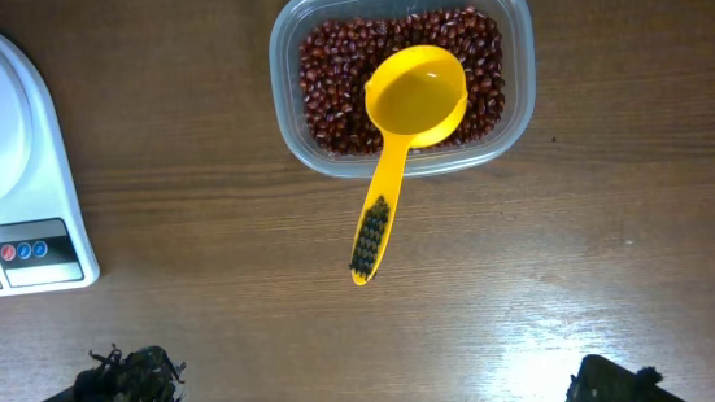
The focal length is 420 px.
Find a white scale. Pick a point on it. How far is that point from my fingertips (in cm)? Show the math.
Where the fingertips would meet: pixel (375, 373), depth ≈ 9.5 cm
White scale: pixel (30, 256), depth ≈ 34.7 cm
Forward = object depth - fingertip depth = 34.7 - 9.5 = 25.2 cm
Right of the fingertips ≈ -28.8 cm
Down from the fingertips ≈ -0.3 cm
Straight-line distance = √(forward² + right² + down²) = √(25.2² + (-28.8)² + (-0.3)²) = 38.3 cm
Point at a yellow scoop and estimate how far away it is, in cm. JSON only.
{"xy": [415, 87], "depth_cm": 27.6}
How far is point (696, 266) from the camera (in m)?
0.344
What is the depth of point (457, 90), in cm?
26.1
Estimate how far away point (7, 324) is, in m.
0.379
